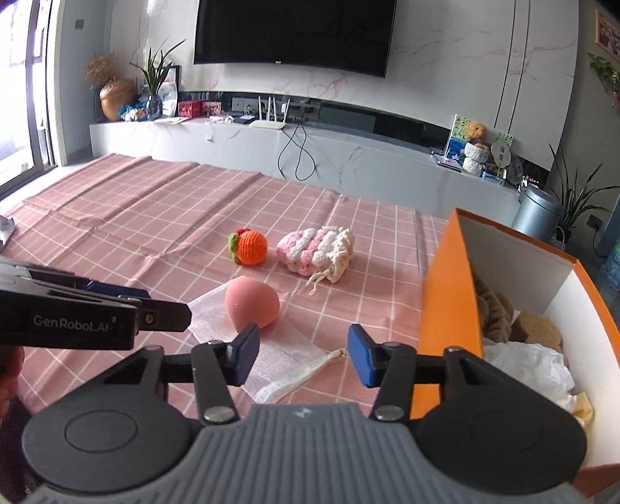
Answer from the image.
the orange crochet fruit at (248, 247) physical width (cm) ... 4.8
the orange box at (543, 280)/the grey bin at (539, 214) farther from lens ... grey bin
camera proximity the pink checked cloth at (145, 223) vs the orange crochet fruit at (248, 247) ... orange crochet fruit
